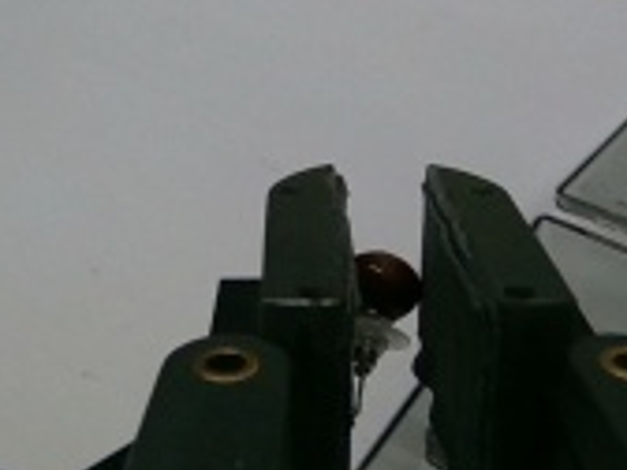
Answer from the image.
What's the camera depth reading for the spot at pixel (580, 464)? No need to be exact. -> 0.07 meters
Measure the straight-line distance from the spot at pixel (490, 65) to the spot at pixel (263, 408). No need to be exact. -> 0.28 meters
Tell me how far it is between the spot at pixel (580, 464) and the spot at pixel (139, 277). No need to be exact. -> 0.22 meters
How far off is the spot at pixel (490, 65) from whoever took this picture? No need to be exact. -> 0.33 meters
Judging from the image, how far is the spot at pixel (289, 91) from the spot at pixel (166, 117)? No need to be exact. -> 0.05 meters
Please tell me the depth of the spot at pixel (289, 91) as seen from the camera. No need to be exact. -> 0.33 meters
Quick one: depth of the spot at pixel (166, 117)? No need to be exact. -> 0.33 meters
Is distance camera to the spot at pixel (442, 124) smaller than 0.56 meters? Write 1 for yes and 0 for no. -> 1
